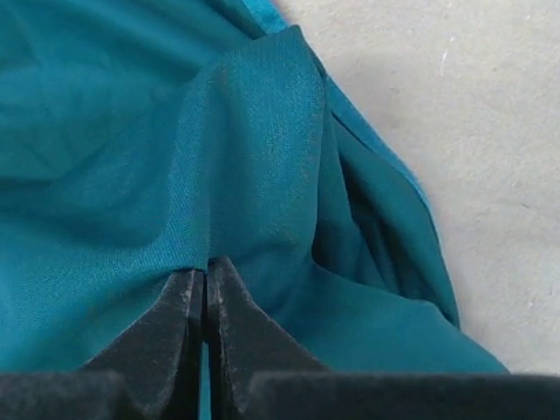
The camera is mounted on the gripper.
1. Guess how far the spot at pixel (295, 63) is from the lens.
approximately 17.5 centimetres
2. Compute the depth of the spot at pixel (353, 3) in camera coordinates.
approximately 23.3 centimetres
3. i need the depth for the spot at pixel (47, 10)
approximately 22.2 centimetres
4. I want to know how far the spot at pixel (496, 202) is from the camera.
approximately 23.8 centimetres
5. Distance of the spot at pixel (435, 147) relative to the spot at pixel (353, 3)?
approximately 6.4 centimetres
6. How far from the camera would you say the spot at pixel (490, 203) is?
approximately 23.8 centimetres
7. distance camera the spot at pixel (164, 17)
approximately 22.5 centimetres
